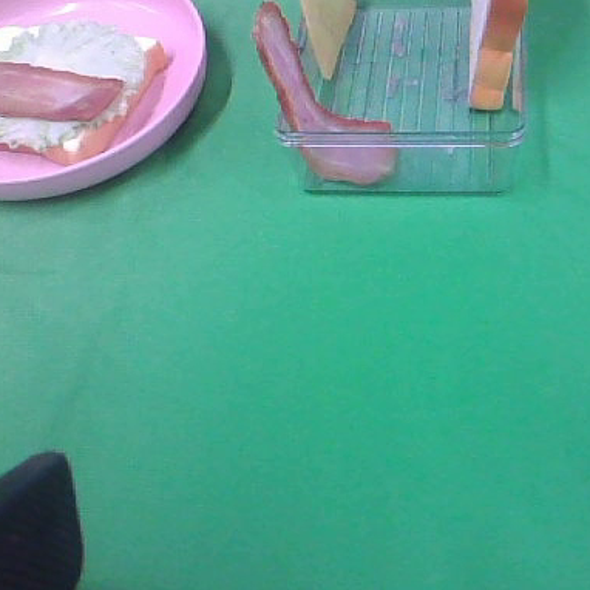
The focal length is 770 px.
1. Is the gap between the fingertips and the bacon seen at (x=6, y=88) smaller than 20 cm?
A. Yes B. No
B
